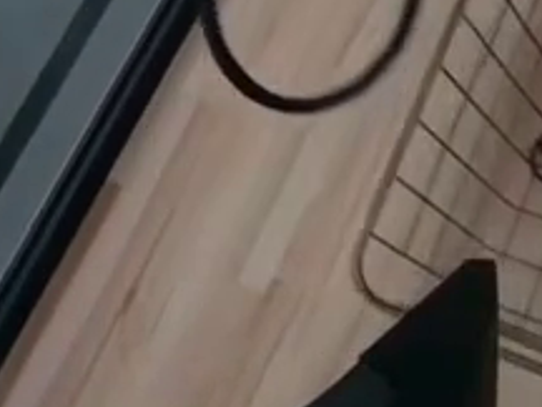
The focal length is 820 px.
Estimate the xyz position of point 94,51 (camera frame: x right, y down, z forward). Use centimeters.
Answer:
(-36.3, -32.8, 188.6)

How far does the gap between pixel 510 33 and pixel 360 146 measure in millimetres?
123

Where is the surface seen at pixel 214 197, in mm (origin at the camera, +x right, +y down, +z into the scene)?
(-34, -5, 572)

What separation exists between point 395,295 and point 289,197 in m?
0.10

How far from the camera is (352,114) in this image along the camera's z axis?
542 mm

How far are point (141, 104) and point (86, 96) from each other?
127.3cm

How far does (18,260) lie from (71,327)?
0.06 metres

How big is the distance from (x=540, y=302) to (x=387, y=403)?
1.331 feet

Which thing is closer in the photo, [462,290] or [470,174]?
[462,290]

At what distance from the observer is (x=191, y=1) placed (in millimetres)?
627

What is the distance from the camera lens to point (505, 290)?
45.8 centimetres

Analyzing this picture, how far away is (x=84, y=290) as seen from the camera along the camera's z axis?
1.959ft

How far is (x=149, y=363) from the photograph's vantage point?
556mm

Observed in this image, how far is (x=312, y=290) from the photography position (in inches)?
20.33

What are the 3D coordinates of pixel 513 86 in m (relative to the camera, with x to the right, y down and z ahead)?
(0.151, -0.074, 0.494)

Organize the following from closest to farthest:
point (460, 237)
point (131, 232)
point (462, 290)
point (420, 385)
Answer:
point (420, 385)
point (462, 290)
point (460, 237)
point (131, 232)

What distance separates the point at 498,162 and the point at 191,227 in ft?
0.69

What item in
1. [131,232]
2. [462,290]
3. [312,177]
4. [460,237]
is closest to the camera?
[462,290]

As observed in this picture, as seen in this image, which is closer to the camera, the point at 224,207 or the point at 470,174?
the point at 470,174

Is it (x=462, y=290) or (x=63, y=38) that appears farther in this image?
(x=63, y=38)

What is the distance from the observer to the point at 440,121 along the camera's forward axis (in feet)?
1.68

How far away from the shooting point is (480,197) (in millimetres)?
483

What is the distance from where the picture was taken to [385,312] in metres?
0.49
